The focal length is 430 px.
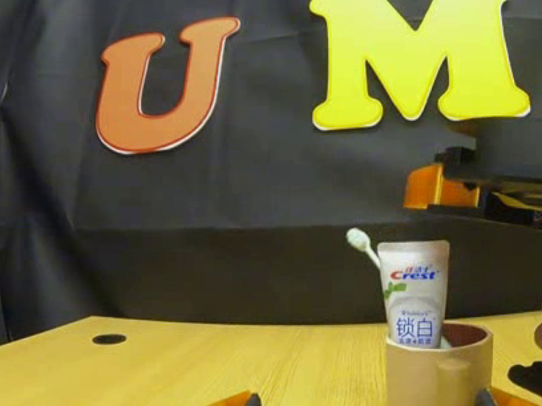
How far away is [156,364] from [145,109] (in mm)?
460

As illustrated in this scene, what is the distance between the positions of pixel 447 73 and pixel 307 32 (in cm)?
23.1

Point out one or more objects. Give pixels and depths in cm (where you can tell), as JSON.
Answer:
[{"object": "white toothpaste tube", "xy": [415, 293], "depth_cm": 23.1}, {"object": "white toothbrush", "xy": [361, 242]}, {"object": "tan cup", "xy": [435, 400], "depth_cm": 20.0}, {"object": "wooden desk", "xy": [29, 404], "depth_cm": 29.7}]

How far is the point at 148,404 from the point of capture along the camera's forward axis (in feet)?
1.06

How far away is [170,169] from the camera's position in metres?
0.65

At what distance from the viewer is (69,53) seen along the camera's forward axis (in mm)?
759

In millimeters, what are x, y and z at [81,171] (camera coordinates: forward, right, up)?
(704, -341, 66)

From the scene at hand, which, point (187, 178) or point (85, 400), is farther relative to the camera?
point (187, 178)

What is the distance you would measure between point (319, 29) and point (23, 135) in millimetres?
610

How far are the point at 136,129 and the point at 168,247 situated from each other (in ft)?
0.75

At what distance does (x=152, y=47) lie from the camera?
0.70 m

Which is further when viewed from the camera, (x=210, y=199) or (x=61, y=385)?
(x=210, y=199)

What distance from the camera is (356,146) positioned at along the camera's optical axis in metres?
0.58

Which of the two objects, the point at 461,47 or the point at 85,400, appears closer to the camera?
the point at 85,400

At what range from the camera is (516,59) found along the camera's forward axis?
0.53 metres

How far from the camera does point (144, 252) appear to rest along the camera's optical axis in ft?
2.12

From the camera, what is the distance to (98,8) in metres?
0.77

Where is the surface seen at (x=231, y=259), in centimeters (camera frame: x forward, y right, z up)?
(61.0, -5.9, -9.1)
